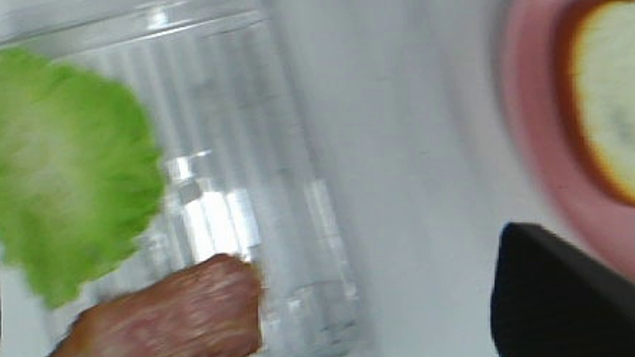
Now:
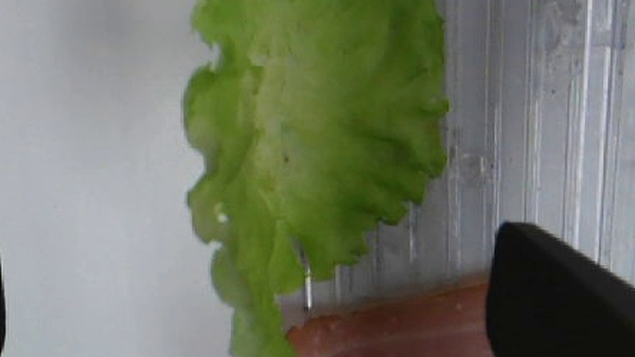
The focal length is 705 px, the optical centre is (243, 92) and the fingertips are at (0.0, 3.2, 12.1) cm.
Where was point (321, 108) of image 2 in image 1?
[83, 165]
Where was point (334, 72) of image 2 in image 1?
[84, 143]
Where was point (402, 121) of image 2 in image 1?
[132, 166]
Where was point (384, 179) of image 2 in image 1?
[132, 203]
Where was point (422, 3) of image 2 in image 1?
[129, 100]
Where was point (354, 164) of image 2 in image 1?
[110, 195]
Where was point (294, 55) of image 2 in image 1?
[53, 135]
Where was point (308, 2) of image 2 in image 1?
[54, 107]
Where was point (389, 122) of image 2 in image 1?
[125, 168]
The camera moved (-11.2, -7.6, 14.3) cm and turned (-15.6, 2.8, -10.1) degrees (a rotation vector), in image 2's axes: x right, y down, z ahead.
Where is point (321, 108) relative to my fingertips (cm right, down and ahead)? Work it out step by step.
Match in image 1: (83, 165)
Lens distortion: small
Corrected for the turn = (83, 165) rotated by (15.6, -2.8, 10.1) degrees = (50, -61)
Parallax in x = 50 - 321 = -271 px
Pixels from centre = 50 - 243 = -193 px
Depth = (focal length * move right - pixels from centre * move ahead) / parallax = (705 * (-11.2) - (-193) * 14.3) / (-271) = (-7896 - (-2759.9)) / (-271) = -5136.1 / (-271) = 19.0 cm
Right of the camera = (x - centre x) * depth / focal length = (321 - 243) * 19.0 / 705 = 2.1 cm
Down from the camera = (y - centre y) * depth / focal length = (108 - 92) * 19.0 / 705 = 0.4 cm
Offset = (right, down, depth) - fingertips = (2.1, 0.4, 19.0) - (0.0, 3.2, 12.1) = (2.1, -2.8, 6.9) cm
If I closed now, would that point be between the fingertips? no
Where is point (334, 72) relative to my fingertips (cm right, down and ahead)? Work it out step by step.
Match in image 1: (84, 143)
Lens distortion: small
Corrected for the turn = (84, 143) rotated by (15.6, -2.8, 10.1) degrees = (54, -84)
Parallax in x = 54 - 334 = -280 px
Pixels from centre = 54 - 243 = -189 px
Depth = (focal length * move right - pixels from centre * move ahead) / parallax = (705 * (-11.2) - (-189) * 14.3) / (-280) = (-7896 - (-2702.7)) / (-280) = -5193.3 / (-280) = 18.5 cm
Right of the camera = (x - centre x) * depth / focal length = (334 - 243) * 18.5 / 705 = 2.4 cm
Down from the camera = (y - centre y) * depth / focal length = (72 - 92) * 18.5 / 705 = -0.5 cm
Offset = (right, down, depth) - fingertips = (2.4, -0.5, 18.5) - (0.0, 3.2, 12.1) = (2.4, -3.7, 6.4) cm
If I closed now, would that point be between the fingertips? no
